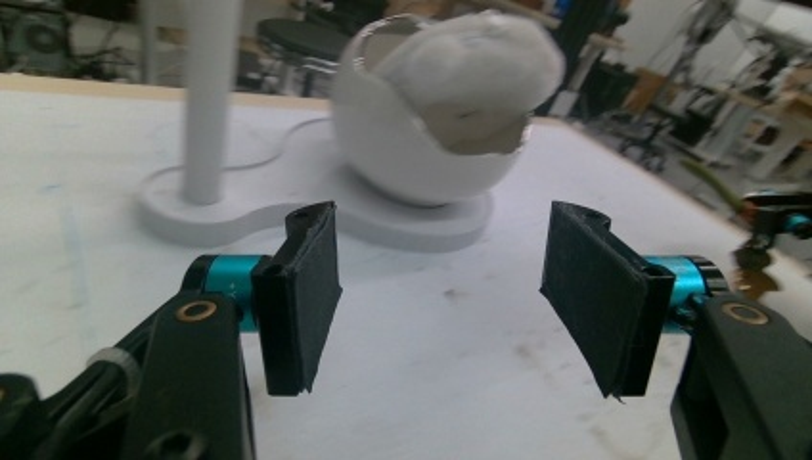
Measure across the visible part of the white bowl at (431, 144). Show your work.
Actual size ≈ 12.5 cm
Opposite edges: (343, 52), (490, 186)
Size in pixels = √((490 - 343)² + (186 - 52)²) = 199 px
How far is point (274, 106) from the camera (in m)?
0.416
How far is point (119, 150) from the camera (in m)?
0.257
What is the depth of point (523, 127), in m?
0.287
